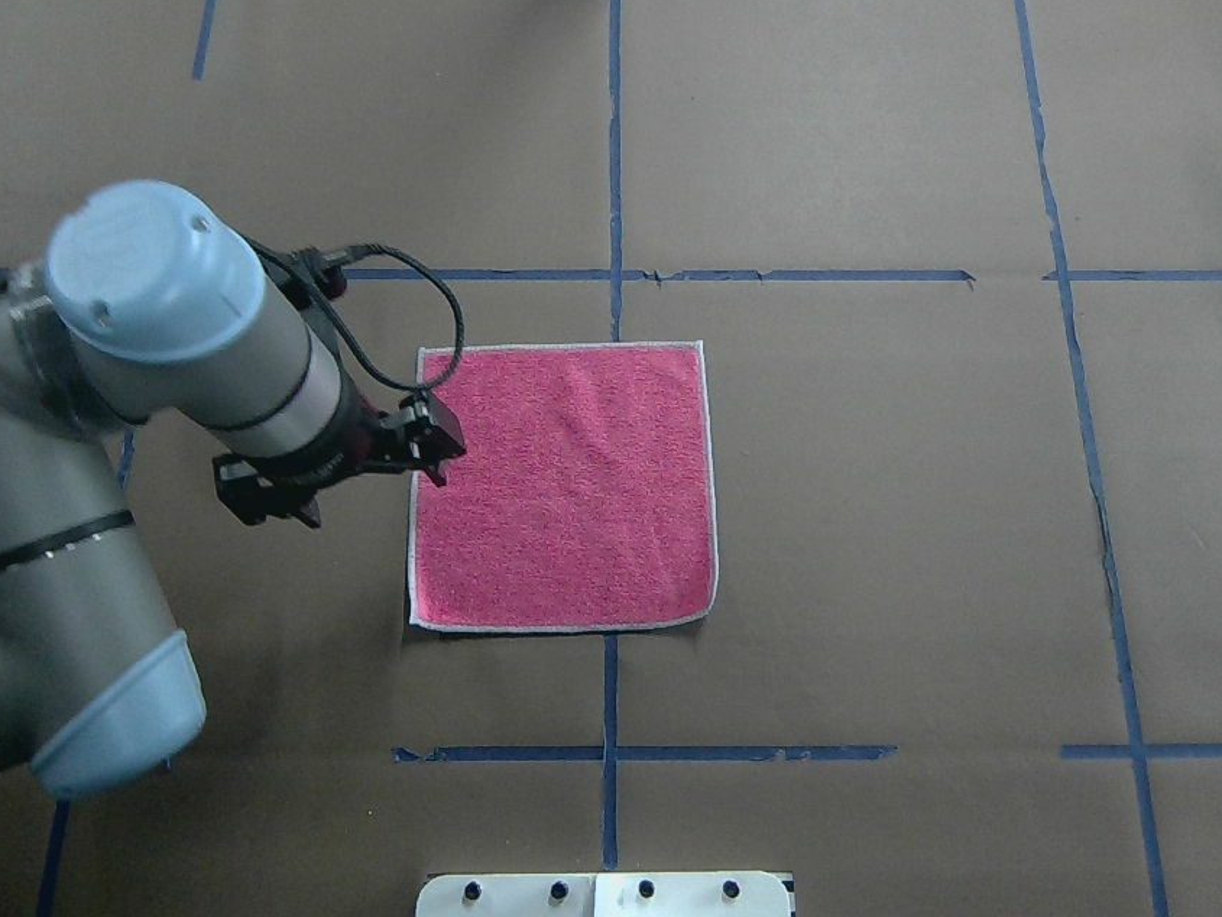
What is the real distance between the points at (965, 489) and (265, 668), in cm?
57.2
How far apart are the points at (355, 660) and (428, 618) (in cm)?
6.5
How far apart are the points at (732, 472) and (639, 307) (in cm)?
17.0
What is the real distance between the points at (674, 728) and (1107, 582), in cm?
36.1
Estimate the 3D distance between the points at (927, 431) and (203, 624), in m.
0.60
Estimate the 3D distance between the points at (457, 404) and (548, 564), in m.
0.16
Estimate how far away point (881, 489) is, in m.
0.83
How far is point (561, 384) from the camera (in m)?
0.86
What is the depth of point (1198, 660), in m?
0.79
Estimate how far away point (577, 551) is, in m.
0.81
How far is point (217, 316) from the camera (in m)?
0.43
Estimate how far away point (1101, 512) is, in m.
0.82
